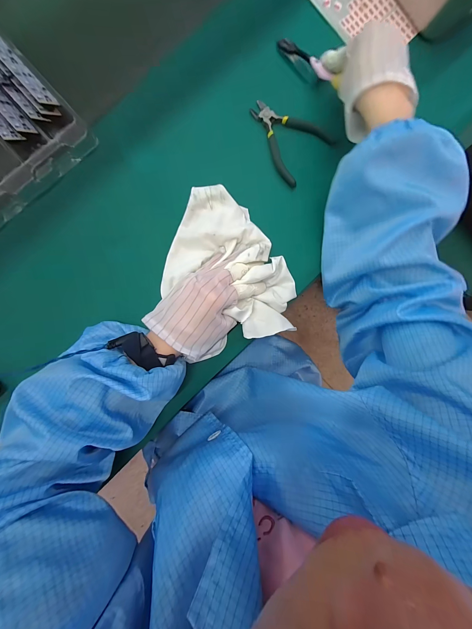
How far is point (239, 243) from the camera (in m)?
0.290
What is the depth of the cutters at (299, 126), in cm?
33.1
